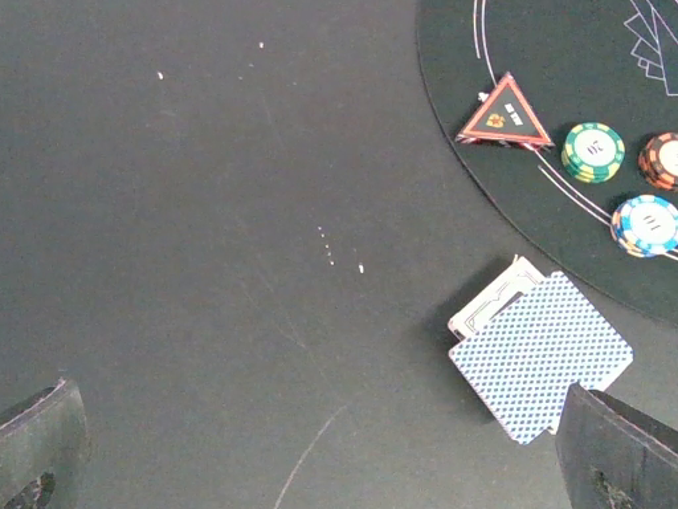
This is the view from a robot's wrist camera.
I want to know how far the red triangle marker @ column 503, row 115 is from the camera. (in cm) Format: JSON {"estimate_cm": 37.7}
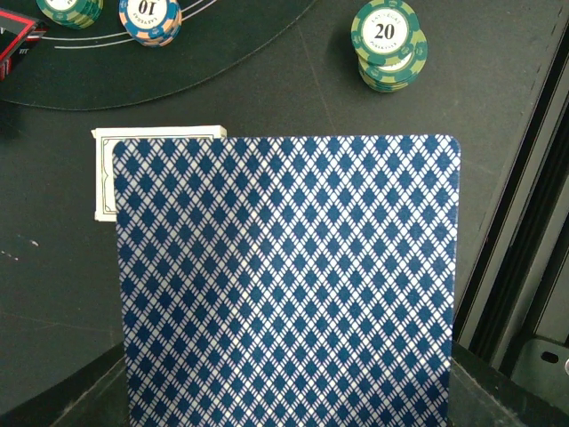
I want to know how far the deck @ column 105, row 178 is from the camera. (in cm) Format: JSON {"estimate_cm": 23.9}
